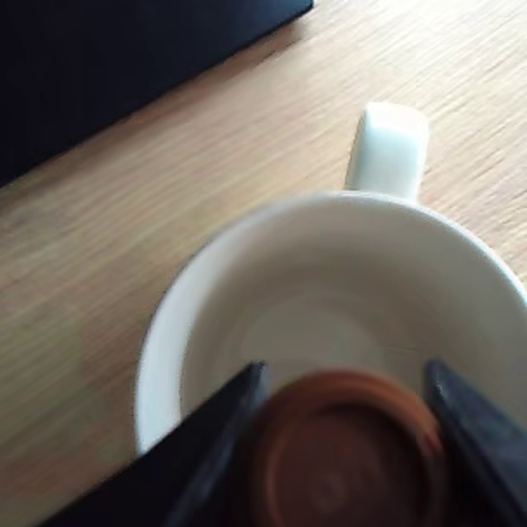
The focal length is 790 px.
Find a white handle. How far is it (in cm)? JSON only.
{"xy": [387, 149], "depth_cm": 17.0}
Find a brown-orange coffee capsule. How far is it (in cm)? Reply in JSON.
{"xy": [349, 493], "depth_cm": 9.4}
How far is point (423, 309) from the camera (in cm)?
19.6
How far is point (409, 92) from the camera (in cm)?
24.6
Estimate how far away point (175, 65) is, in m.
0.24
